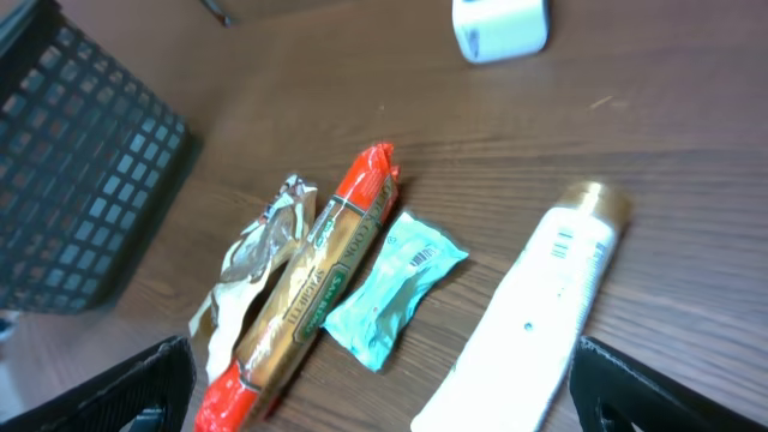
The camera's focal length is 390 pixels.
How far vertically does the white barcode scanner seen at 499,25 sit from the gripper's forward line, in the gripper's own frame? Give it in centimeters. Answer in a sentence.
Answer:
The up/down move of the end effector in its own frame that lines it up with the white barcode scanner seen at 499,25 is 8.2 centimetres up.
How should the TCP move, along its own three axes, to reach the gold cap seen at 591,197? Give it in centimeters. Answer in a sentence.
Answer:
In the gripper's frame, the offset from the fingertips to the gold cap seen at 591,197 is 14.3 centimetres right, 2.9 centimetres down and 17.6 centimetres forward.
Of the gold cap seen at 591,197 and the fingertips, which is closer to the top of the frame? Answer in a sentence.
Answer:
The gold cap seen at 591,197 is nearer the top of the frame than the fingertips.
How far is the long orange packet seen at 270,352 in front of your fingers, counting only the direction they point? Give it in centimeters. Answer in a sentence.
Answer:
The remaining forward travel before the fingers are even with the long orange packet seen at 270,352 is 18.9 centimetres.
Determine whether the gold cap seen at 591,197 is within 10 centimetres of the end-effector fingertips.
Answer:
no
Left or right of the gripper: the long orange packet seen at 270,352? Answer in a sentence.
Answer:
In this image, the long orange packet seen at 270,352 sits on the gripper's left.
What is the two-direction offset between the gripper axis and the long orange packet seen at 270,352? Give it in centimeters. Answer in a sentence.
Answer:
Aligning the claw with the long orange packet seen at 270,352 in the tool frame takes 9.8 centimetres left and 18.2 centimetres down.
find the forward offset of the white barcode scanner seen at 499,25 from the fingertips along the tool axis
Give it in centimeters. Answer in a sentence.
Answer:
The along-axis distance from the fingertips to the white barcode scanner seen at 499,25 works out to 35.5 centimetres.
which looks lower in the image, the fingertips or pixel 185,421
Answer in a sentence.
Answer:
In the image, pixel 185,421 appears lower than the fingertips.
